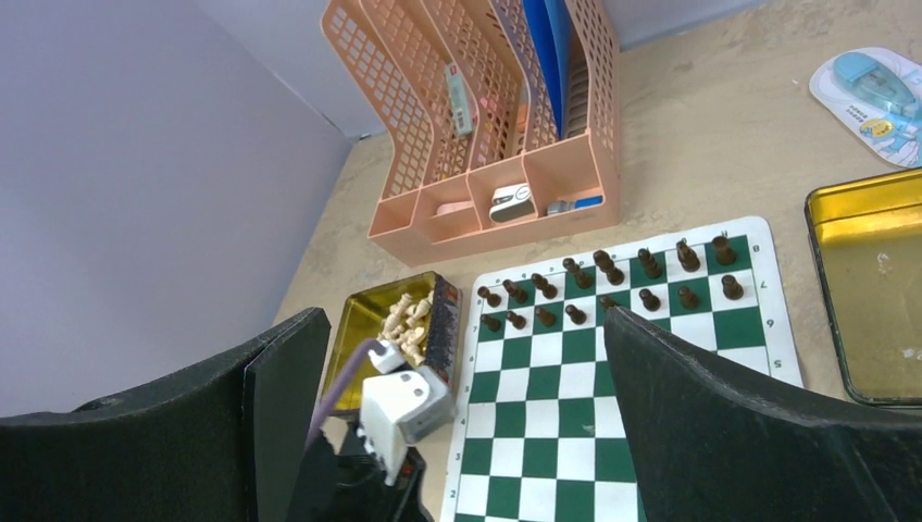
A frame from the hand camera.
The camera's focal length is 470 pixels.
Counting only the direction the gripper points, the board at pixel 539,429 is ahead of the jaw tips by nine centimetres.
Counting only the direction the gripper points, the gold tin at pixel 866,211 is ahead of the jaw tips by nineteen centimetres.
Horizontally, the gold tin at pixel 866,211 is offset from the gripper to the right.
